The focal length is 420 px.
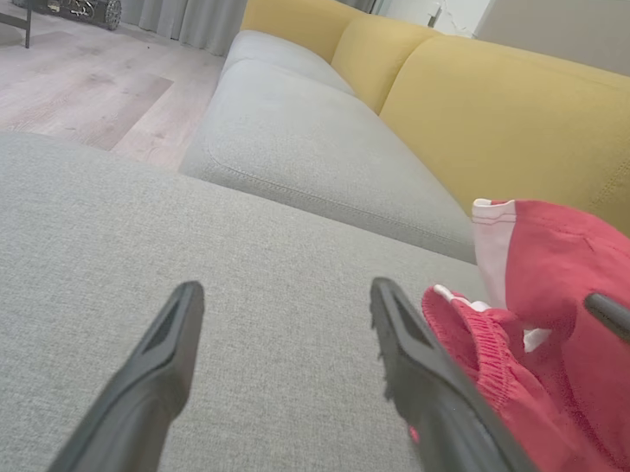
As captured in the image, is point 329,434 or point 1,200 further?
point 1,200

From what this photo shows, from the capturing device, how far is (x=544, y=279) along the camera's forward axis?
0.873 ft

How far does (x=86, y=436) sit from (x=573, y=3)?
66.44 inches

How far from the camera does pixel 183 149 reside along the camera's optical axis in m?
1.527

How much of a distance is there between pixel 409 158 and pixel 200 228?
761 mm

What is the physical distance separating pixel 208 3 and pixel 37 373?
3754mm

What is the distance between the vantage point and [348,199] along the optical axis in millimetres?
703

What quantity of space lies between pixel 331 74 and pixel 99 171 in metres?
1.769

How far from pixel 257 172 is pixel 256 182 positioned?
0.020 m

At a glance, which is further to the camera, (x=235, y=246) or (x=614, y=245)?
(x=235, y=246)

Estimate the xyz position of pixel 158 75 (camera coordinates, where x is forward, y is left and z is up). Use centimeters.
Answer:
(227.2, 84.7, 87.2)

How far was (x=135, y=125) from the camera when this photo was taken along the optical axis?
1.537 meters

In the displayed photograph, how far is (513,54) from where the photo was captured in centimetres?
107.6

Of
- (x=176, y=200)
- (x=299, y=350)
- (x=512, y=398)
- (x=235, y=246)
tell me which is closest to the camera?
(x=512, y=398)

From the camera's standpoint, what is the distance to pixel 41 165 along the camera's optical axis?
1.254 ft

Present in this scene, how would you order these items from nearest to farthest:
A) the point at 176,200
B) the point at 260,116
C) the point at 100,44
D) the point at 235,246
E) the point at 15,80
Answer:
the point at 235,246 → the point at 176,200 → the point at 260,116 → the point at 15,80 → the point at 100,44

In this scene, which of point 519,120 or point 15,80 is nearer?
point 519,120

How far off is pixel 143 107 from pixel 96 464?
74.66 inches

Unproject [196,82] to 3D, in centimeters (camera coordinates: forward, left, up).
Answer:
(244.8, 69.1, 89.1)

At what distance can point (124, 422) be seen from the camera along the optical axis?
6.5 cm

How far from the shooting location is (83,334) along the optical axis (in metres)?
0.230

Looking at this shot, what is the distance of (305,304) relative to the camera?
32.7 cm

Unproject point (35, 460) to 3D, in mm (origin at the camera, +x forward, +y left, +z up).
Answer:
(170, 123, -99)
